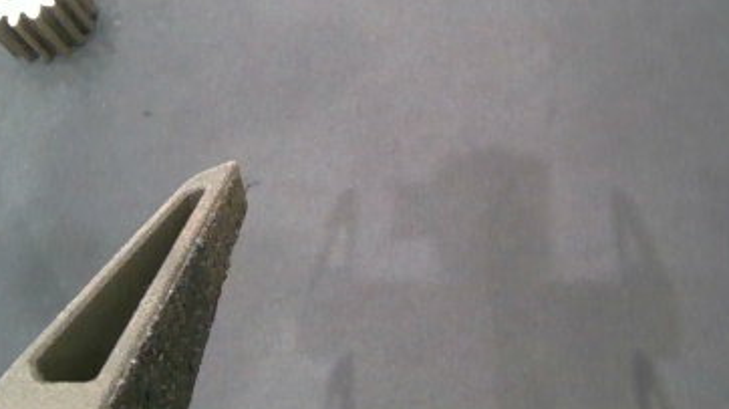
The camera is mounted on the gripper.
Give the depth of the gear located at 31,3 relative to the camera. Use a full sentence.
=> The gear located at 31,3 is at a depth of 0.284 meters.
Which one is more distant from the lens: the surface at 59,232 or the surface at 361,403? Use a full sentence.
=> Between the surface at 59,232 and the surface at 361,403, the more distant from the lens is the surface at 59,232.
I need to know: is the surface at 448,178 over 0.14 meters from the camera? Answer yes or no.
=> yes
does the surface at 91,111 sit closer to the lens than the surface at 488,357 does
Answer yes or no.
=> no
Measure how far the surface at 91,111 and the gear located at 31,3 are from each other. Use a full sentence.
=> The direct distance between the surface at 91,111 and the gear located at 31,3 works out to 0.049 meters.
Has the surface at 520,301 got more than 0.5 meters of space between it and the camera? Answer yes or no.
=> no
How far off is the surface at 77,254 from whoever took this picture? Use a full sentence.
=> The surface at 77,254 lies at roughly 0.262 meters from the camera.
